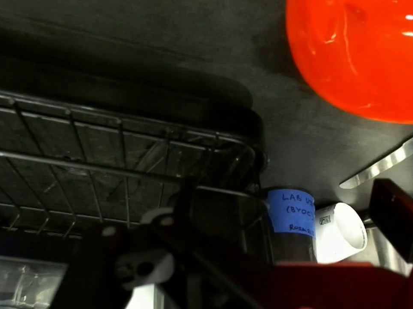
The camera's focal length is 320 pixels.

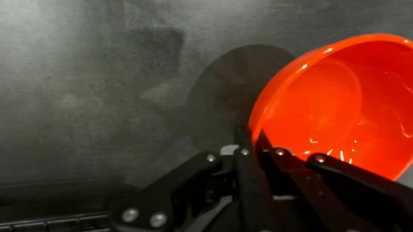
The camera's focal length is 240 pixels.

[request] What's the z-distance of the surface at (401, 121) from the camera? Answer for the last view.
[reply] 6.6 in
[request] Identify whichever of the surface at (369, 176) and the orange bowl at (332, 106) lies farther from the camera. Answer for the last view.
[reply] the orange bowl at (332, 106)
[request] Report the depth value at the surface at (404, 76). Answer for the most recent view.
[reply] 6.5 in
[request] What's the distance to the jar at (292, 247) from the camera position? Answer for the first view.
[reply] 11.4 in
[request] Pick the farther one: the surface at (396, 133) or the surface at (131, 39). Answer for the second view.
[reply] the surface at (131, 39)
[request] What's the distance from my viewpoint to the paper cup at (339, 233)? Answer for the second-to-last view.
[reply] 12.4 in
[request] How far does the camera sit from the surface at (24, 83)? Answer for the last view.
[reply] 8.0 in
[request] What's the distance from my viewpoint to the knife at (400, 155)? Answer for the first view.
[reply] 10.0 in
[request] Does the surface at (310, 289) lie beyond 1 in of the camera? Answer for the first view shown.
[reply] yes
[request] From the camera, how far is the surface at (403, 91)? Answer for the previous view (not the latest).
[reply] 6.1 in
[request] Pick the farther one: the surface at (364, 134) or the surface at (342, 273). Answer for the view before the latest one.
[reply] the surface at (364, 134)
